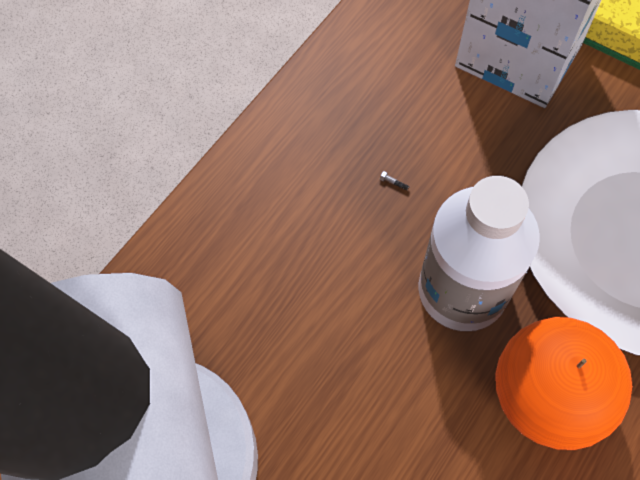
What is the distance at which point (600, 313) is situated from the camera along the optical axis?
1.636ft

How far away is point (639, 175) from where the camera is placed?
549 millimetres

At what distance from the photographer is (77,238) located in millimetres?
1292

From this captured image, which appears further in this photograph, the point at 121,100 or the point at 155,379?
the point at 121,100

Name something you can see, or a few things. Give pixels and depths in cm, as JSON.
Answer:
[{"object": "bottle", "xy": [478, 254], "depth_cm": 42.4}]

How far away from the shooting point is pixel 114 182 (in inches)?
52.51

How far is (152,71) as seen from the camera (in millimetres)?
1425

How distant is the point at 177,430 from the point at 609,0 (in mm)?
442

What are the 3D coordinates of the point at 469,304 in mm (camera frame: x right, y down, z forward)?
(86, 37, 466)

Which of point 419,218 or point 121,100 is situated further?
point 121,100

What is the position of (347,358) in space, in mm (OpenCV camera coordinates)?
(17, 74, 503)

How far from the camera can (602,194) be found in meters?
0.54

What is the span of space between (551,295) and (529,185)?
0.253 feet

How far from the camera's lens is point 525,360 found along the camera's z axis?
440 mm

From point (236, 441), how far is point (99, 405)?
0.591ft

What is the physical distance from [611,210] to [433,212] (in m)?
0.12

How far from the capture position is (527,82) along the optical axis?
22.18 inches

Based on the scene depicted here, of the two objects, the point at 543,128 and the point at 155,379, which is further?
the point at 543,128
